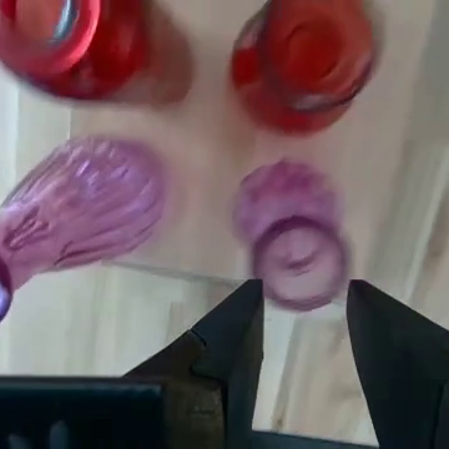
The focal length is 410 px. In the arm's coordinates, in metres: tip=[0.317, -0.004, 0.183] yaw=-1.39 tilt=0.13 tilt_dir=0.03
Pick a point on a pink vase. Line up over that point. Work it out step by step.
Pink vase: at (76, 217)
Where the gripper would land: (301, 257)
Gap right in the image ≈ -0.093 m
Gap up in the image ≈ 0.011 m
Image right, in the arm's axes = (cos(yaw), sin(yaw)) = (cos(-1.39), sin(-1.39)) = (0.180, -0.984)
Image up, in the arm's axes = (-sin(yaw), cos(yaw)) = (0.984, 0.180)
Move = gap right * image right + gap up * image up = -0.093 * (0.180, -0.984) + 0.011 * (0.984, 0.180) = (-0.006, 0.093) m
Target = tip + move = (0.317, -0.004) + (-0.006, 0.093) = (0.311, 0.089) m
Distance to move = sqrt((-0.006)^2 + 0.093^2) = 0.093 m
Lined up before moving (within 0.02 m)? 0.093 >= 0.02, so no
